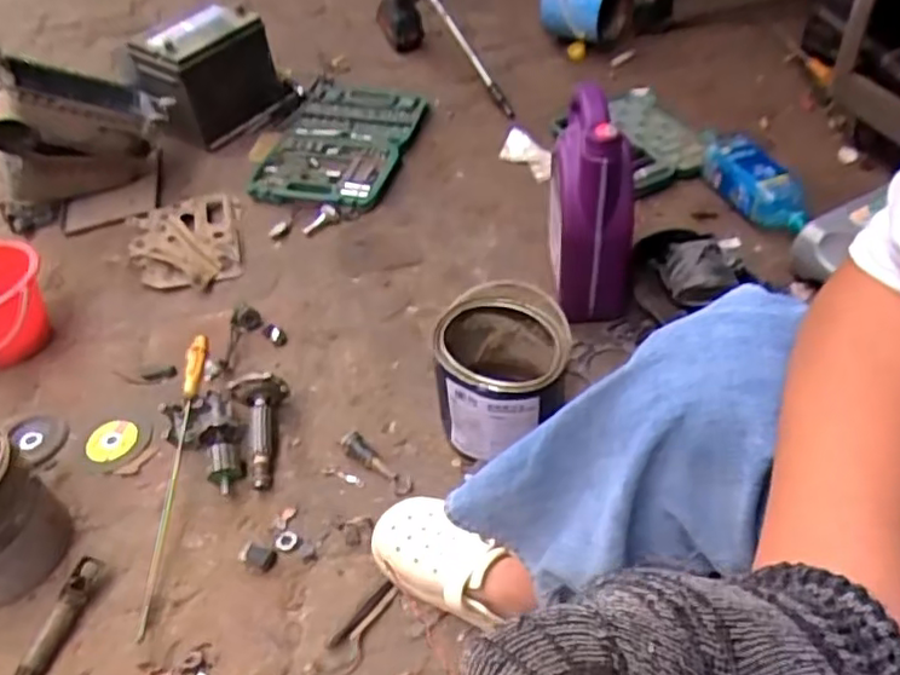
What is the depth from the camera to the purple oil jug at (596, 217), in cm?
99.3
